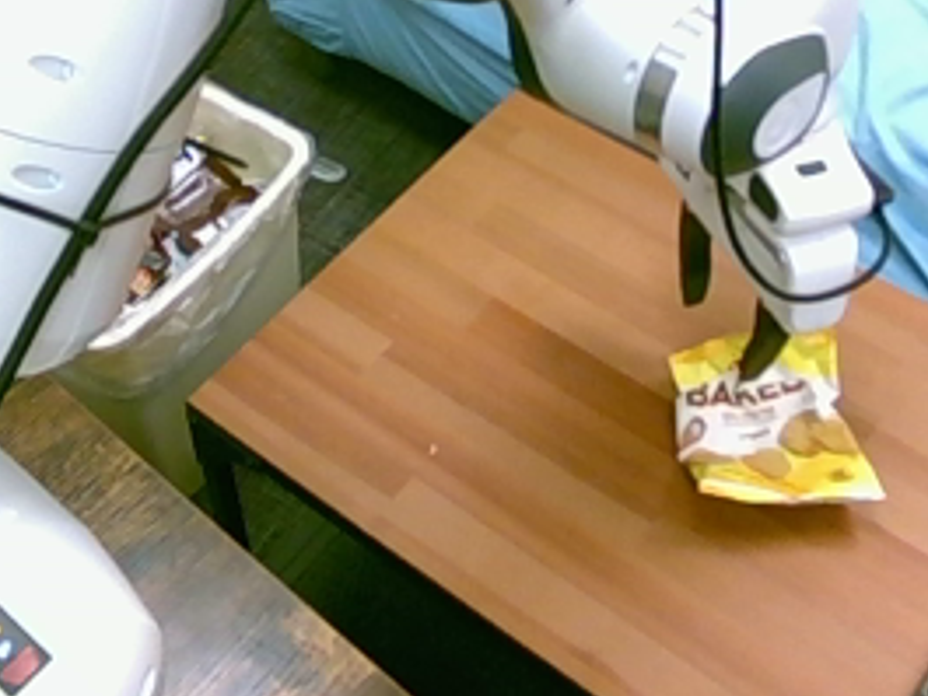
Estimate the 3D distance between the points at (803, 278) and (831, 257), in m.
0.022
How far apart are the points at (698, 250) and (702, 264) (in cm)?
1.6
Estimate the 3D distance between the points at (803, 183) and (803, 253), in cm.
4.4
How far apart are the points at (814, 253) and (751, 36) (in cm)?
16.7
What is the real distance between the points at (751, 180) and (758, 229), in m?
0.057
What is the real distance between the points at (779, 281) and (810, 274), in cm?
3.4
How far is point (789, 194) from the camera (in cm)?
84.6
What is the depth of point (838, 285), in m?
0.868
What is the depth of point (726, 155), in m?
0.772
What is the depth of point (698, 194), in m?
0.981
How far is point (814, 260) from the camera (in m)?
0.855
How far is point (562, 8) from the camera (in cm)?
80.0
